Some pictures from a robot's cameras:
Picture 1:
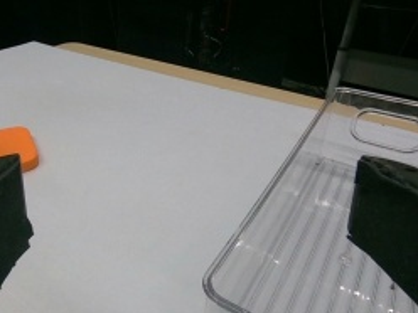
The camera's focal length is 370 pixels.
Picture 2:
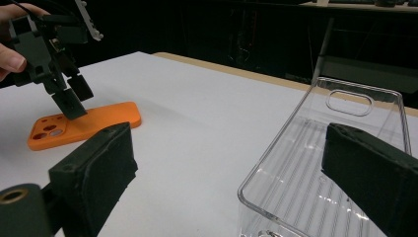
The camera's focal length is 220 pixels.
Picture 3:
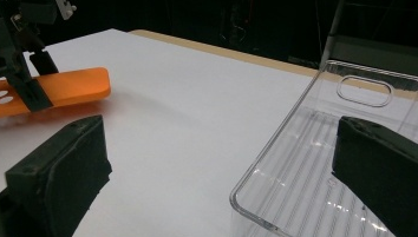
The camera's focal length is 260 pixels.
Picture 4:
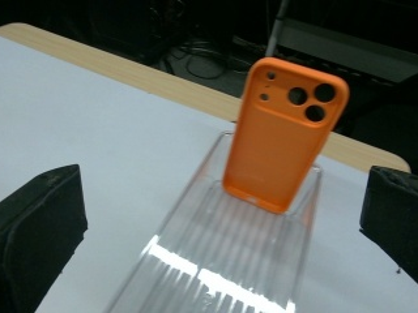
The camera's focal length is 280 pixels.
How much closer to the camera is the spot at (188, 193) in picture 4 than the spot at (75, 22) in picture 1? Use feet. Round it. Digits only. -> 4
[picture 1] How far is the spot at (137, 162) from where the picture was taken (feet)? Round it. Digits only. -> 1
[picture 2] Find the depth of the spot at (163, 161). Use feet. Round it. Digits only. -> 1
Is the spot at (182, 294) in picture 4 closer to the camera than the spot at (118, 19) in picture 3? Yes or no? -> Yes
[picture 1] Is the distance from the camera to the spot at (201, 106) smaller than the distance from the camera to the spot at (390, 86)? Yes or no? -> Yes
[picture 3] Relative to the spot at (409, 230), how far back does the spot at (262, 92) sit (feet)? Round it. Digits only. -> 1
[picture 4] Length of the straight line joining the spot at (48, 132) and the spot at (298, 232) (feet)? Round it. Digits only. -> 1
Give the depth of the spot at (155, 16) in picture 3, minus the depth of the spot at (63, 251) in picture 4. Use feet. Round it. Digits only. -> 5
